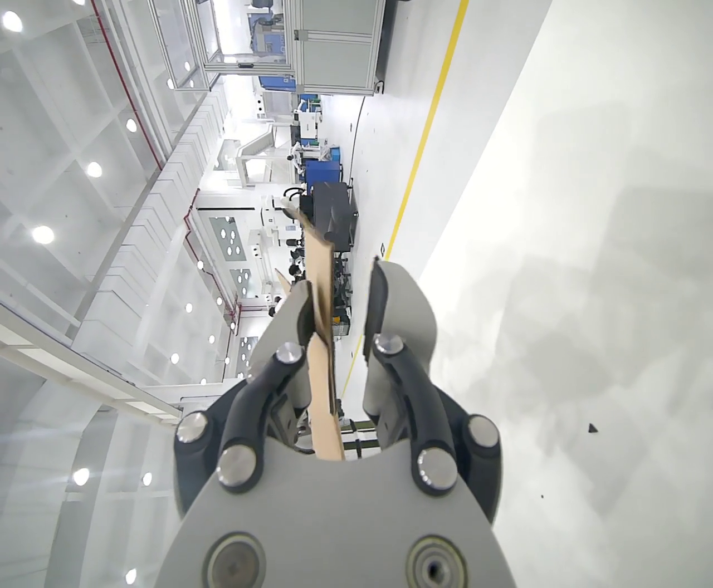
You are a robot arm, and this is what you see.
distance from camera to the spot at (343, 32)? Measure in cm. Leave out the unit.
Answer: 208.5
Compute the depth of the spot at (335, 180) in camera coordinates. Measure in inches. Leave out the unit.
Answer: 156.0
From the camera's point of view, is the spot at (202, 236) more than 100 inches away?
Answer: yes
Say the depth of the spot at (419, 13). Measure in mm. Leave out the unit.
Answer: 1726
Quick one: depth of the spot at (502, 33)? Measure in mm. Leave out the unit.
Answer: 1012
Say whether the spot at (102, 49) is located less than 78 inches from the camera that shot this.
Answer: no
